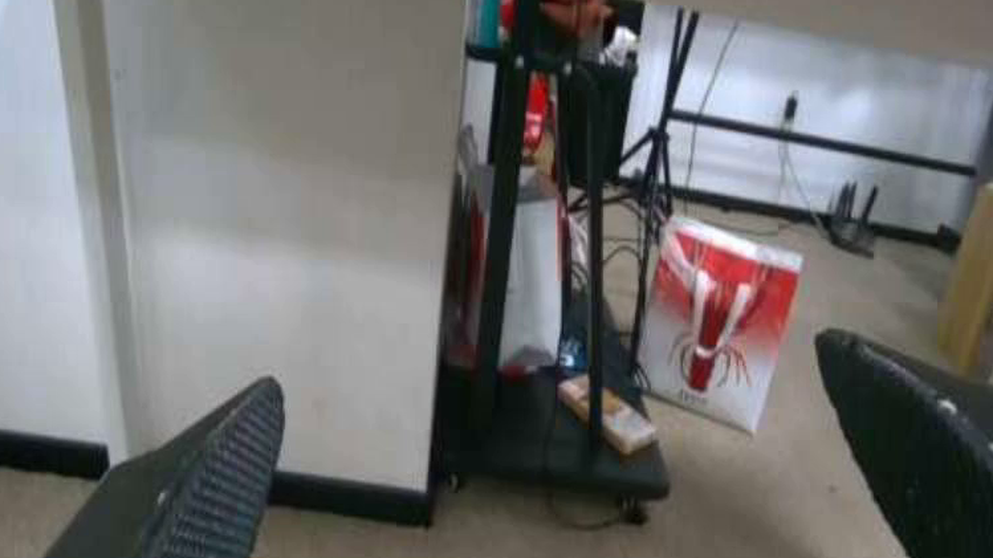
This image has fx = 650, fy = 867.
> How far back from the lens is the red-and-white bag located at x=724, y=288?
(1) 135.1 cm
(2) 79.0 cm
(1)
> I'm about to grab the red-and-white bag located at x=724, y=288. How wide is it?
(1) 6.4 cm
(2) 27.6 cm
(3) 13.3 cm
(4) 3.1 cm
(2)
